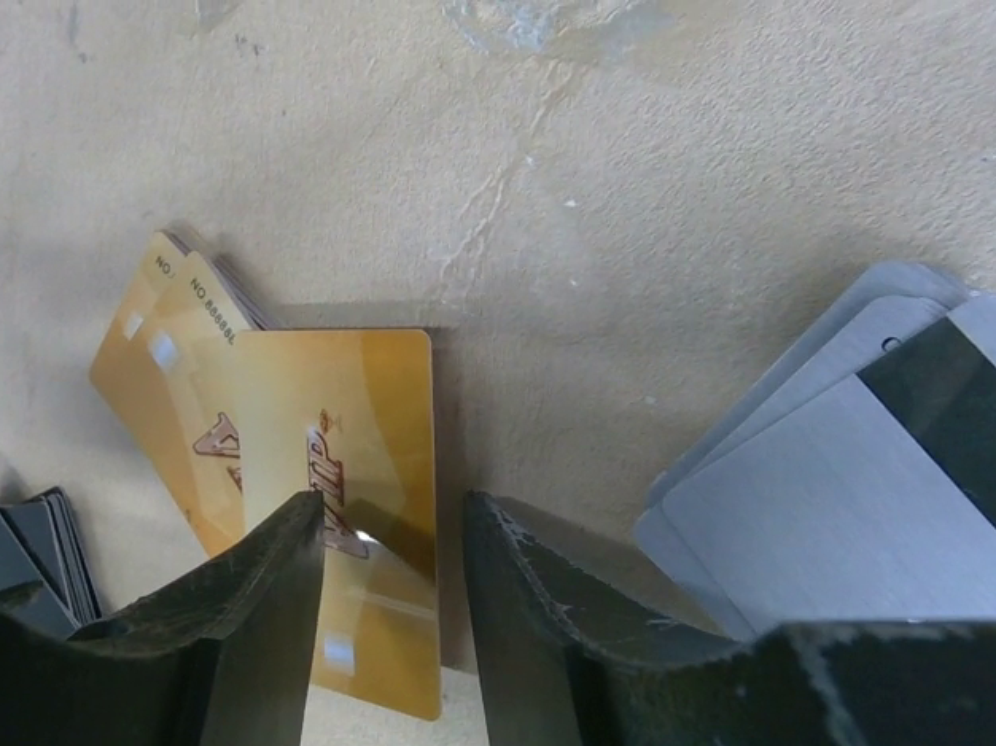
Wiping the photo from its right edge toward its left edge, which gets reached sooner, the grey card at (877, 512) or the orange-yellow credit card at (161, 374)?
Answer: the grey card
From the camera's view, does putting your hand on the left side of the grey card at (877, 512) and pushing move the grey card at (877, 512) toward the orange-yellow credit card at (161, 374)?
Answer: no
